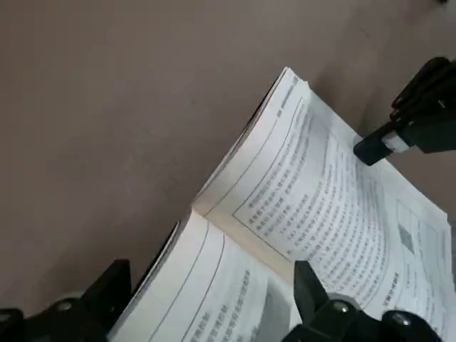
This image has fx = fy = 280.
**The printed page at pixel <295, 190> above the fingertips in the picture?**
yes

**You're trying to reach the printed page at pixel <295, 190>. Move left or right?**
right

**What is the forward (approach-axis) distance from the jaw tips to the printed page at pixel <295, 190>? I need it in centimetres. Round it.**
3

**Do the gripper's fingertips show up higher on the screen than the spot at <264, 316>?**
yes

